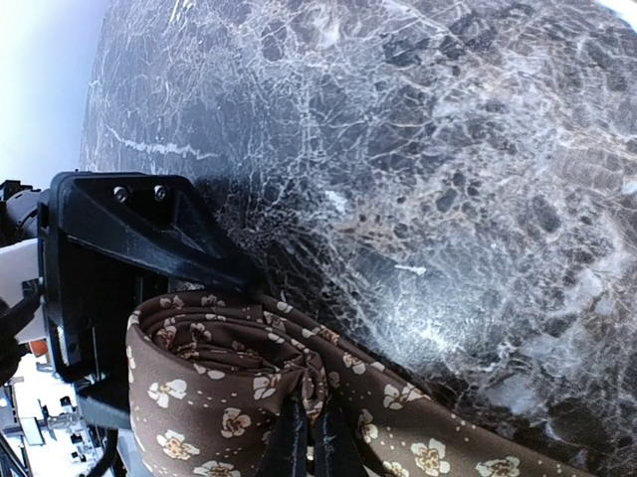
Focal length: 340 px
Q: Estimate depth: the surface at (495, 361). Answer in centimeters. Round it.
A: 6
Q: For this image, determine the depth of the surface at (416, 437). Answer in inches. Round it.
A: 3
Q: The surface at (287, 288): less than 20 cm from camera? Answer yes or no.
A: yes
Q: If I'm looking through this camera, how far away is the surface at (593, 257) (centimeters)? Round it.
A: 5
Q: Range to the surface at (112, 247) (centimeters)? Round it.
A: 10
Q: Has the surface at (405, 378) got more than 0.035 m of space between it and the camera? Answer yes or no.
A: yes
